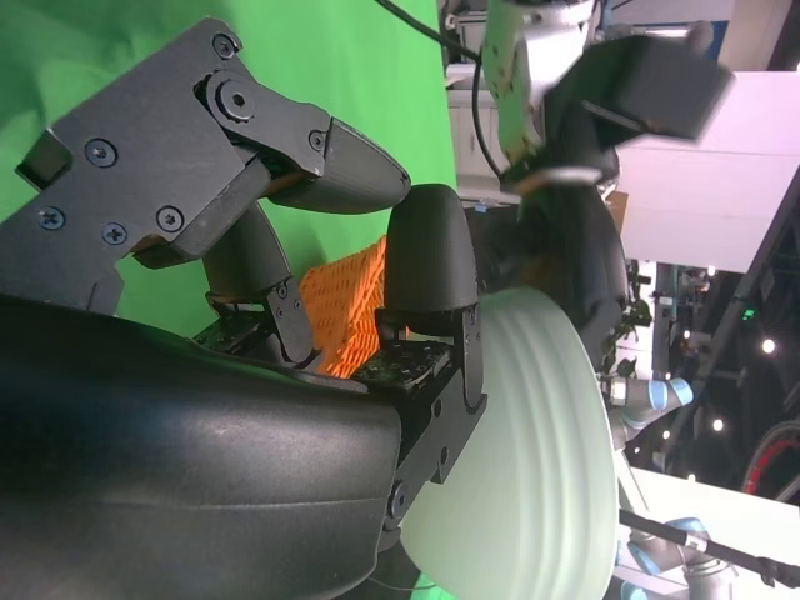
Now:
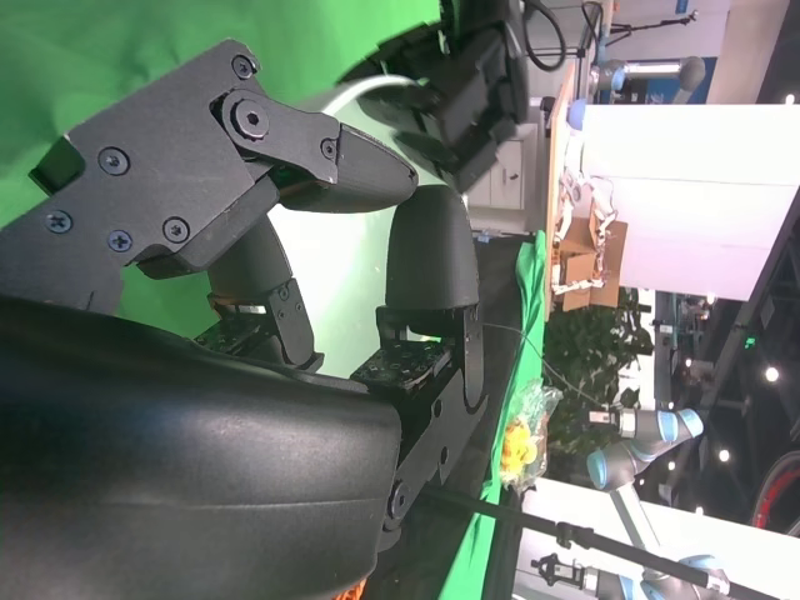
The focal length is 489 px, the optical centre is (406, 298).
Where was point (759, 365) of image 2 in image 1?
[756, 337]
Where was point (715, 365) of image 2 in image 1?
[713, 337]
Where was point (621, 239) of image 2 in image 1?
[621, 209]
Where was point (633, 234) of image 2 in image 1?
[633, 205]
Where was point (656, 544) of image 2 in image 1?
[644, 507]
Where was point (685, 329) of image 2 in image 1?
[685, 301]
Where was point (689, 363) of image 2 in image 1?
[687, 334]
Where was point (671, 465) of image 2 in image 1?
[666, 434]
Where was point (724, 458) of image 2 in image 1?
[718, 427]
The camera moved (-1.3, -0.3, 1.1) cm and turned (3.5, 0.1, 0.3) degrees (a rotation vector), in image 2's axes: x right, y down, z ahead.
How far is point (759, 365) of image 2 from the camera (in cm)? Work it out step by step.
Same point in image 1: (756, 337)
Lens distortion: small
Corrected for the turn = (756, 337) rotated by (-3.5, -0.1, -0.3) degrees = (757, 365)
Disparity in x = 757 − 759 = -2 px, too small to triangulate
Estimated depth ≈ 570.3 cm
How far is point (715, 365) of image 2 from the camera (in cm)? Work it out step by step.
Same point in image 1: (713, 337)
Lens distortion: small
Corrected for the turn = (713, 337) rotated by (-3.5, -0.1, -0.3) degrees = (714, 366)
Disparity in x = 714 − 715 = -1 px, too small to triangulate
Estimated depth ≈ 583.1 cm
